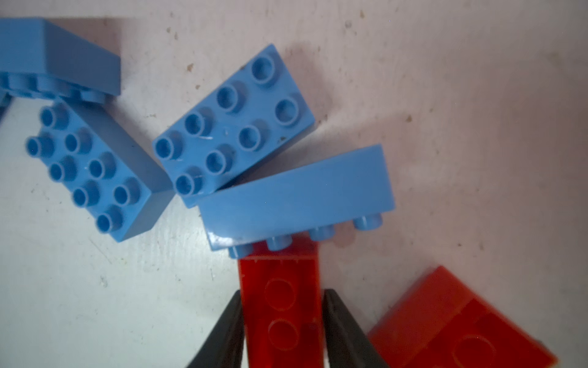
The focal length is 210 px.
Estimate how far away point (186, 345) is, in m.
0.120
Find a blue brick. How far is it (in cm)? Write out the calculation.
Pixel: (239, 127)
Edge pixels: (166, 171), (295, 84)
Apparent size = sqrt((295 - 166)^2 + (171 - 84)^2) = 156 px
Actual size ≈ 6.2 cm
Distance from the camera = focal length * actual size / apparent size = 210 * 6.2 / 156 = 8.3 cm
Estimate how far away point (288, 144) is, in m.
0.085
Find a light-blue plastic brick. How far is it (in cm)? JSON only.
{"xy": [52, 64], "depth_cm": 8.2}
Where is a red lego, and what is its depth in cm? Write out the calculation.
Pixel: (278, 276)
Edge pixels: (242, 307), (321, 301)
Apparent size = sqrt((321 - 242)^2 + (307 - 301)^2) = 79 px
Actual size ≈ 3.1 cm
Distance from the camera = focal length * actual size / apparent size = 210 * 3.1 / 79 = 8.2 cm
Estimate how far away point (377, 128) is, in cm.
8.9
